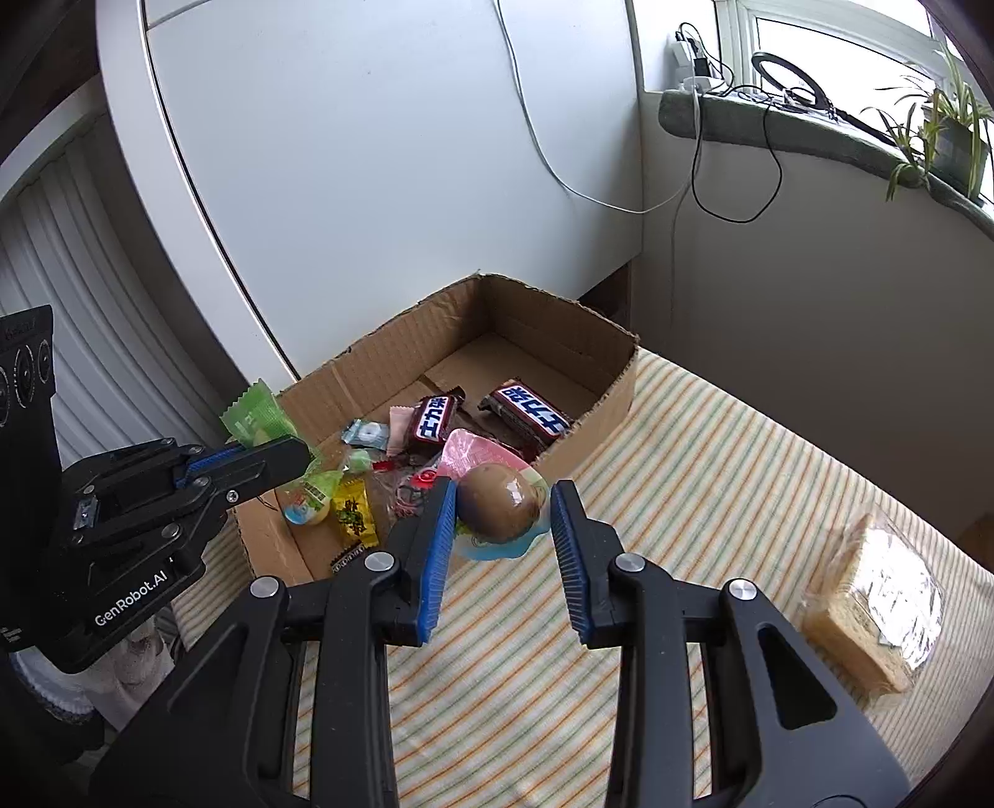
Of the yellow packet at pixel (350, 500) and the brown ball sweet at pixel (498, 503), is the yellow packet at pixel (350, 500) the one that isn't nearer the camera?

Yes.

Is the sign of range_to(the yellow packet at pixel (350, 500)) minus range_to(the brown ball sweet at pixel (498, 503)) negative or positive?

Positive.

